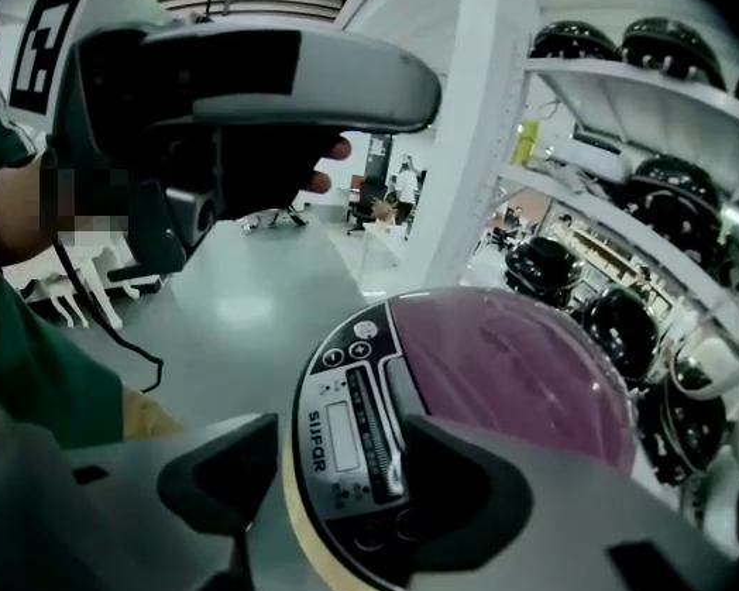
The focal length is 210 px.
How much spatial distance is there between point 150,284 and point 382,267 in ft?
7.34

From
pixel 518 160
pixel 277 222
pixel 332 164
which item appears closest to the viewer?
pixel 518 160

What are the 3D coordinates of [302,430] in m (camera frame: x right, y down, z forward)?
(-0.039, 0.083, 0.111)

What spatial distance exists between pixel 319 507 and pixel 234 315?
1.64 m

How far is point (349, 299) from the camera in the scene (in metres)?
1.86

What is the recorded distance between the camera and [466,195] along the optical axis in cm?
76.8

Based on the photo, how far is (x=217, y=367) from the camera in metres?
1.04

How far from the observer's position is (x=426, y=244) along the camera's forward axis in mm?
944

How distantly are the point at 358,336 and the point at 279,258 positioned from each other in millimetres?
2241

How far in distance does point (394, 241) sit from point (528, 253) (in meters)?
1.15

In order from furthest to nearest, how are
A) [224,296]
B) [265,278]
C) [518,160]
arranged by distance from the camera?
[265,278] → [224,296] → [518,160]

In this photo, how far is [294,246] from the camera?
96.53 inches

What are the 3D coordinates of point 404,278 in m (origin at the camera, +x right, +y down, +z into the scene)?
(0.183, -0.090, 1.128)

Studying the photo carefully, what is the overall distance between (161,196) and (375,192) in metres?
4.04

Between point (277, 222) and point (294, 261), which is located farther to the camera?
point (277, 222)

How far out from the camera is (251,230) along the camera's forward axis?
2573 millimetres

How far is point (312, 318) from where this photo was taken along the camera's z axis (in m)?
1.58

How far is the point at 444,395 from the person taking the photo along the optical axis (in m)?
0.12

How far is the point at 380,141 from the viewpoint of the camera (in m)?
4.84

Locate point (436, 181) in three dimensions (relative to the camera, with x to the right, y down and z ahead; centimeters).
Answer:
(28.7, -47.8, 83.6)

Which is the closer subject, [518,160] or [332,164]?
[518,160]

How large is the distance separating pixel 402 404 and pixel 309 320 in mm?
1510

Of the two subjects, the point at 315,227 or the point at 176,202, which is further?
the point at 315,227
